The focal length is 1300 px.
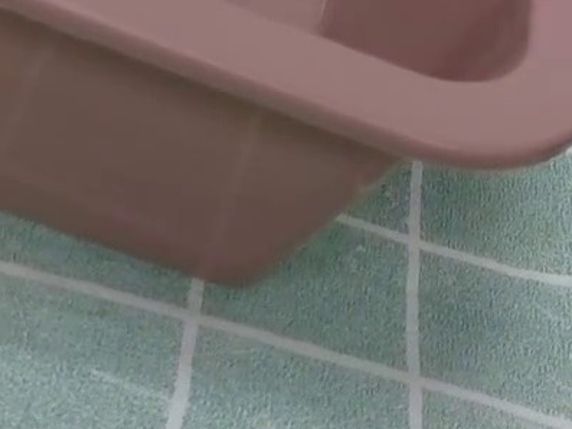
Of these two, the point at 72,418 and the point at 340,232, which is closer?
the point at 72,418

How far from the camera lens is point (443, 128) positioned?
0.186 meters

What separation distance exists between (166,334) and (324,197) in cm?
5.3

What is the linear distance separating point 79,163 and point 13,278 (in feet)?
0.108

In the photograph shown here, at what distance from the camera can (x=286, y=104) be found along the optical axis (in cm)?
18.2

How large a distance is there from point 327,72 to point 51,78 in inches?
1.90

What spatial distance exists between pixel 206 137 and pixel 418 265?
3.63 inches

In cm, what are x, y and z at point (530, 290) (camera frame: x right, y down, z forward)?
(5.5, 1.7, 29.6)

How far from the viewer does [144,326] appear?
0.254 metres

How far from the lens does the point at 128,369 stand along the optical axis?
0.247m

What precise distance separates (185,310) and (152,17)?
0.094m

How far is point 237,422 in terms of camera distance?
248mm

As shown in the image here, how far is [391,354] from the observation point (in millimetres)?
271

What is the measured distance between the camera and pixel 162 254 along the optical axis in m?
0.256

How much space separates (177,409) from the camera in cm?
24.6

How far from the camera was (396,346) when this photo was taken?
0.273m

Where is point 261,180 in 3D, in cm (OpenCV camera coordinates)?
(-0.4, -0.6, 21.9)

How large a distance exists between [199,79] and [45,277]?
0.280 feet

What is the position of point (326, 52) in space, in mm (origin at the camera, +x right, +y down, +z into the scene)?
(6, -23, 185)
